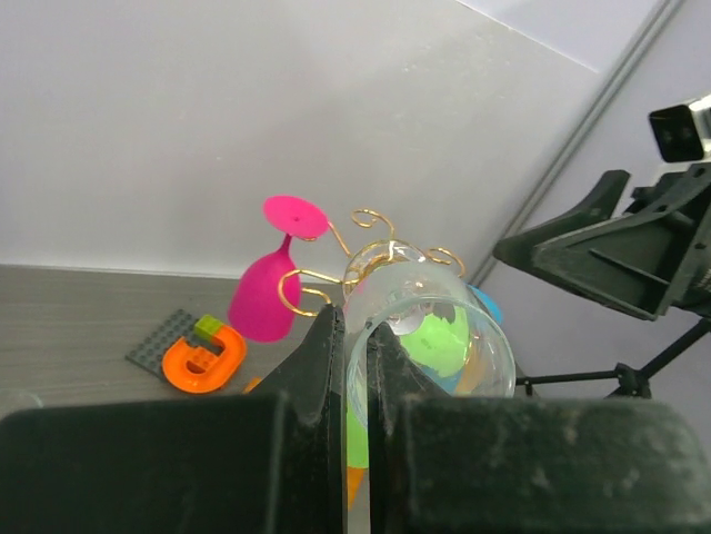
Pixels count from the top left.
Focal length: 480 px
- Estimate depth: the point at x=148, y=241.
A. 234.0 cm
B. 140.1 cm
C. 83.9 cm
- C.
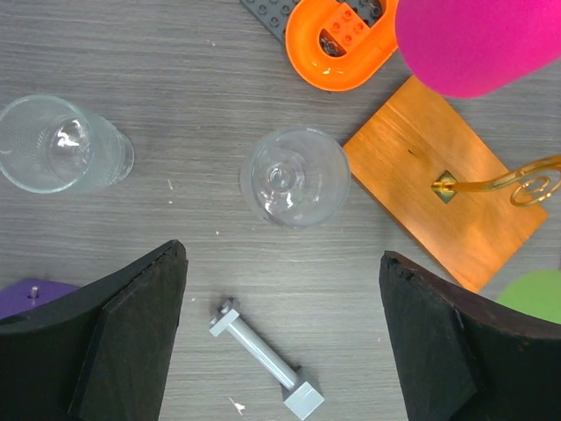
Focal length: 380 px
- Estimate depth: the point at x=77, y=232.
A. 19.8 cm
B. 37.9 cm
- B.
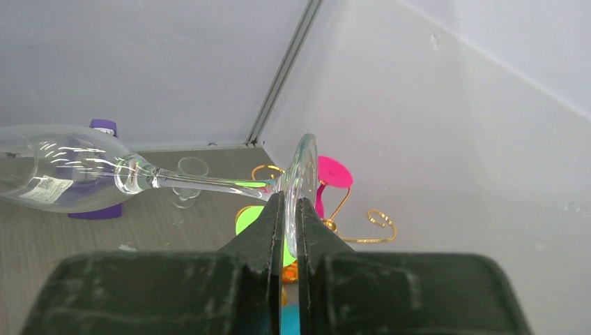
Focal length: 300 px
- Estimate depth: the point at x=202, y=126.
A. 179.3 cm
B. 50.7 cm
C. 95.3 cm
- C.
